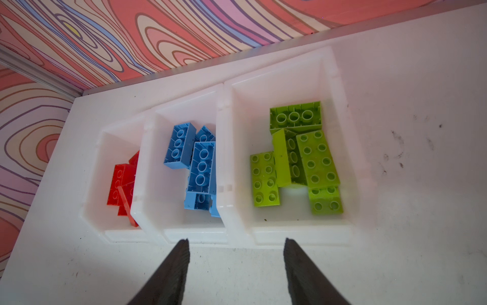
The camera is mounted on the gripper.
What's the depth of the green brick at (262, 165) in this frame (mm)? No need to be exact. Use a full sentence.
The camera is separated from the green brick at (262, 165) by 218 mm.
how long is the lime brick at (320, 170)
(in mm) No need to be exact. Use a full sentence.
The real-world length of the lime brick at (320, 170) comes to approximately 63 mm.
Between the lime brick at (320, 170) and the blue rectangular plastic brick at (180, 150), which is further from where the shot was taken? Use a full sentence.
In terms of distance to the camera, between the blue rectangular plastic brick at (180, 150) and the lime brick at (320, 170) the larger belongs to the blue rectangular plastic brick.
